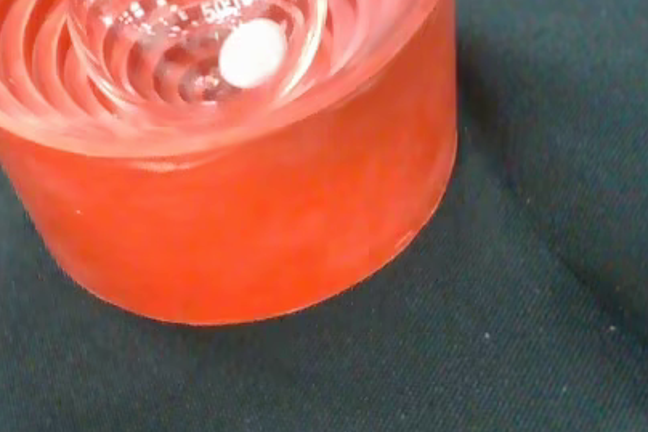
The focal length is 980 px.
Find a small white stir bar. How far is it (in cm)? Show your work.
Pixel: (252, 55)
Edge pixels: (226, 80), (280, 26)
Size in the image = √((280 − 226)² + (80 − 26)²) = 76 px
Real size ≈ 1.3 cm
Depth = focal length × real size ÷ size in the image = 980 × 1.3 ÷ 76 = 16.8 cm
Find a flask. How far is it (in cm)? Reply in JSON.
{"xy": [199, 12], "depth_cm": 16.6}
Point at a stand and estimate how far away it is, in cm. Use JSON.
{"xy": [238, 204], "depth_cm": 15.9}
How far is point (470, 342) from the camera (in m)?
0.17
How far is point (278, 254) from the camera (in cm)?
17.0
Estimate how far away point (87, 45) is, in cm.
17.7
